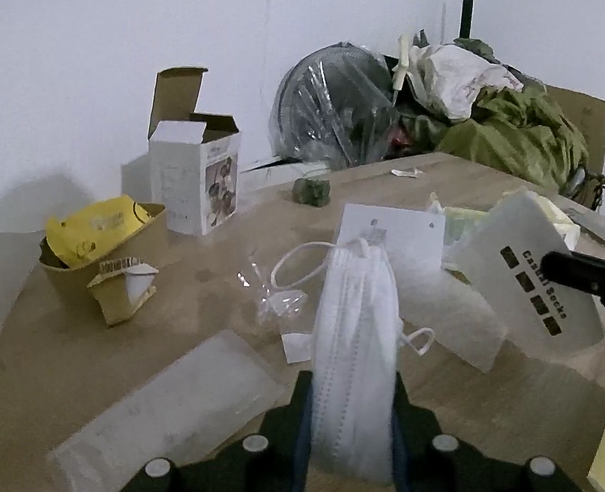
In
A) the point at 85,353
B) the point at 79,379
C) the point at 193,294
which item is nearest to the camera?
the point at 79,379

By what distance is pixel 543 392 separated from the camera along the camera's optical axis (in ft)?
0.586

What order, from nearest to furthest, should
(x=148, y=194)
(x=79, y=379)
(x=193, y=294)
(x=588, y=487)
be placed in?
1. (x=588, y=487)
2. (x=79, y=379)
3. (x=193, y=294)
4. (x=148, y=194)

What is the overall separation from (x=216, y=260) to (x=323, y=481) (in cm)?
26.9

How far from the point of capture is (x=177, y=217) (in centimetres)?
41.2

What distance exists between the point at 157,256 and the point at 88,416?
21.4 centimetres

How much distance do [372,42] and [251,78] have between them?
1.994ft

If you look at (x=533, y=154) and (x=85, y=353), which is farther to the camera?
(x=533, y=154)

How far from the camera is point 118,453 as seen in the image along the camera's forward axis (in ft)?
0.439

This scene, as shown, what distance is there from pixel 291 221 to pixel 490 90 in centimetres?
91.4

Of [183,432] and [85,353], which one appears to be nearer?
[183,432]

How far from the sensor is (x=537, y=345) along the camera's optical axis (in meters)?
0.180

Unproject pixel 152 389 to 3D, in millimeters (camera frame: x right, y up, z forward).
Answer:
(-95, -83, 170)

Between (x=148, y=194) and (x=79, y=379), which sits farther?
(x=148, y=194)

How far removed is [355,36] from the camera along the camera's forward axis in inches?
38.07

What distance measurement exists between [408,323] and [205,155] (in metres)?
0.289

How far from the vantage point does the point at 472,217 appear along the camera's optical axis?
0.314m

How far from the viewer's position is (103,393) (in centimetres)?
19.8

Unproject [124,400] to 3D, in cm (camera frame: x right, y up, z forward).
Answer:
(-11.4, -8.9, 16.3)

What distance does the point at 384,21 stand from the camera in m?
1.052

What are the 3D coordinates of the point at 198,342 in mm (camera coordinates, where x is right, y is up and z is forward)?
(-87, -76, 250)

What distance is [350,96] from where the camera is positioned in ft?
2.637

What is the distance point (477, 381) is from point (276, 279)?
21.2 cm
